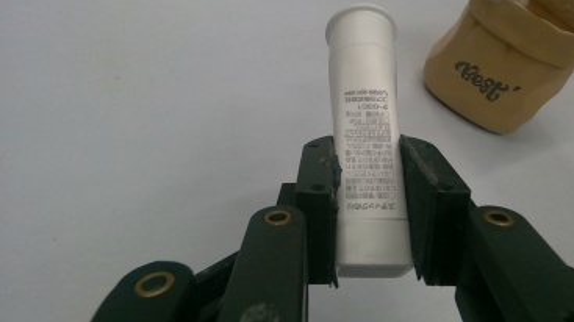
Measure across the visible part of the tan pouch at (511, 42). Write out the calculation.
True span ≈ 7.4 cm
Edges: (469, 1), (559, 90)
Span in the image = √((559 − 469)² + (90 − 1)²) = 127 px
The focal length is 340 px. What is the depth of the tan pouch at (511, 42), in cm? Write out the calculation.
Distance = focal length × true span ÷ span in the image = 340 × 7.4 ÷ 127 = 19.8 cm
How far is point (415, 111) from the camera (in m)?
0.229
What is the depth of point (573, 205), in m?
0.205
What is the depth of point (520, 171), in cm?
21.4
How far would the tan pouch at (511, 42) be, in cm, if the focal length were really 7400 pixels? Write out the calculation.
Distance = focal length × true span ÷ span in the image = 7400 × 7.4 ÷ 127 = 431.2 cm
